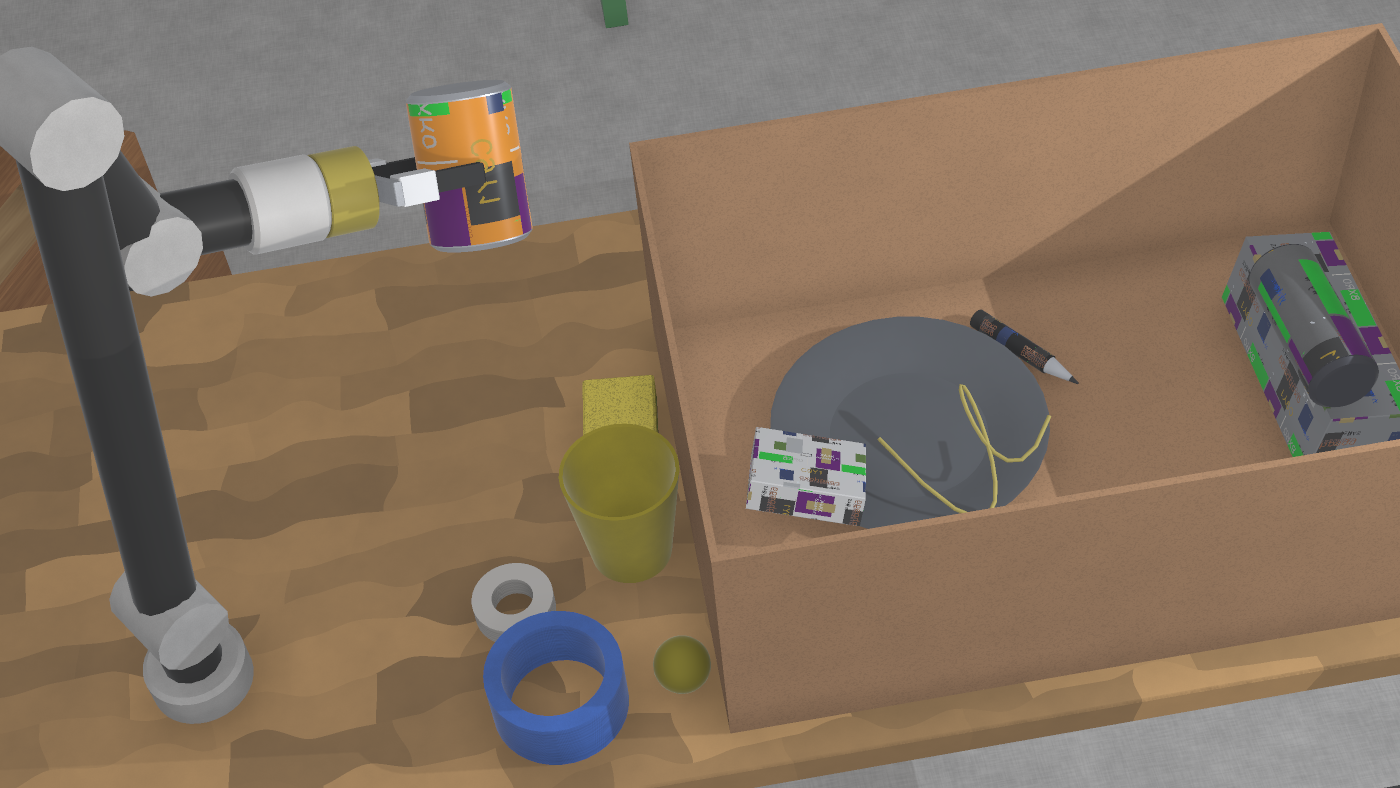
Which has the larger distance to the camera, pixel (885, 84) or the plate at (919, 413)?
pixel (885, 84)
Now find how far the can at (1313, 326) is from the box at (807, 476). (in metres) Leave out the unit.
0.39
How far away from the viewer does the box at (807, 476) sit in metres? Leave out the unit.
1.51
